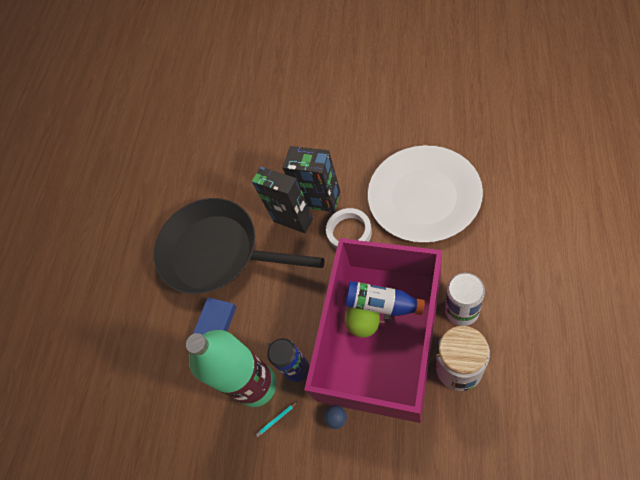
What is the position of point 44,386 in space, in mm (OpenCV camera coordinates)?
(-600, 319, 1142)

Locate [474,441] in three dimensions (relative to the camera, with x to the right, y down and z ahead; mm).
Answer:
(277, 362, 941)

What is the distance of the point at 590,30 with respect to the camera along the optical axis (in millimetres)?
1304

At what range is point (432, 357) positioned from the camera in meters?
1.020

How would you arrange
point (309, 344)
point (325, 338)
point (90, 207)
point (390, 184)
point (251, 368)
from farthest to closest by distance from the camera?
1. point (90, 207)
2. point (390, 184)
3. point (309, 344)
4. point (325, 338)
5. point (251, 368)

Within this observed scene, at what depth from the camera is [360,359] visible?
104.0 cm

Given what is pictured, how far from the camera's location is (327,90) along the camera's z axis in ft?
4.504

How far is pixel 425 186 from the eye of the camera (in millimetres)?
1187

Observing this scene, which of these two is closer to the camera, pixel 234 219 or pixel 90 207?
pixel 234 219

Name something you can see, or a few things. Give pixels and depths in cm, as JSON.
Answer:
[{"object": "box", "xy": [283, 199], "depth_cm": 107.4}]

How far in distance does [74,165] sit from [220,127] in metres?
0.414

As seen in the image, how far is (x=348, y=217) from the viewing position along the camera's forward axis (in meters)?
1.189

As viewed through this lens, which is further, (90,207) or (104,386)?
(90,207)

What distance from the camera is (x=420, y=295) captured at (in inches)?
42.38

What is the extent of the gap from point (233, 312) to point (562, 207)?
73.6cm

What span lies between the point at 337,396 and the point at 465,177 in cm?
56.9

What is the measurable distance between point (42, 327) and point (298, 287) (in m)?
0.606

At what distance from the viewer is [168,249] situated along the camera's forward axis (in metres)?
1.223
